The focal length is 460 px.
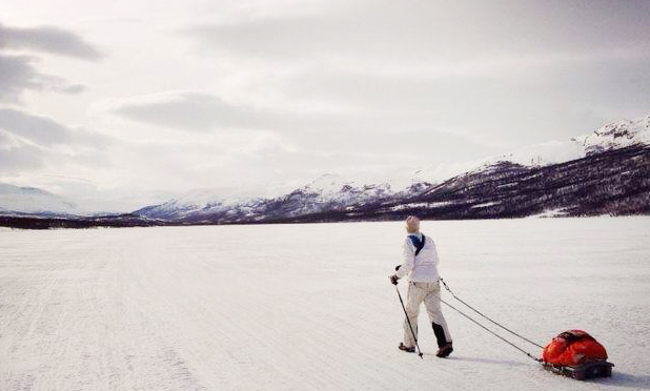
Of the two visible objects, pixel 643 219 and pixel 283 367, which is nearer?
pixel 283 367

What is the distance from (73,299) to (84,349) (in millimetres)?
5119

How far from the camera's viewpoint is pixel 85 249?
30.4m

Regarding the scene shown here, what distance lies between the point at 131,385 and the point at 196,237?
4733 centimetres

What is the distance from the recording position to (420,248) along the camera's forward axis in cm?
713

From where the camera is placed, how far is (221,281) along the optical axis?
14.8 m

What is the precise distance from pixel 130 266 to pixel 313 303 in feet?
38.4

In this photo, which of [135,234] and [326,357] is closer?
[326,357]

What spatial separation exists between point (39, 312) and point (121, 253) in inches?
683

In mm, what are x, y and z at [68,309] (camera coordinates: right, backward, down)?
(-5828, -10354, 2603)

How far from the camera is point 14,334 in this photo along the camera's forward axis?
822 centimetres

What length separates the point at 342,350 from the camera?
717 centimetres

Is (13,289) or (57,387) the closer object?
(57,387)

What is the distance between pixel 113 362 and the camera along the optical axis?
21.8ft

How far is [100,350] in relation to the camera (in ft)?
23.6

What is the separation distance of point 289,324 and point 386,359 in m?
2.67

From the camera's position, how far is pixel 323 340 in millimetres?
7771

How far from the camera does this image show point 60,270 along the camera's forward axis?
1805 cm

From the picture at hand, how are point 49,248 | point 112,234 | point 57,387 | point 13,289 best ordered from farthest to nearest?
1. point 112,234
2. point 49,248
3. point 13,289
4. point 57,387

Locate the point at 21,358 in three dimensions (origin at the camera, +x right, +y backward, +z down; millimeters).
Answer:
(-4527, -6780, 2444)

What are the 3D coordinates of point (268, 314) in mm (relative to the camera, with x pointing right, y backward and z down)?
(-1191, -9738, 2529)

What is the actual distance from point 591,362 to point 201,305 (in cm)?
795

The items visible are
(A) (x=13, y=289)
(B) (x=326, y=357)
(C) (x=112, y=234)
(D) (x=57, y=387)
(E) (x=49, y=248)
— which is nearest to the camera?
(D) (x=57, y=387)
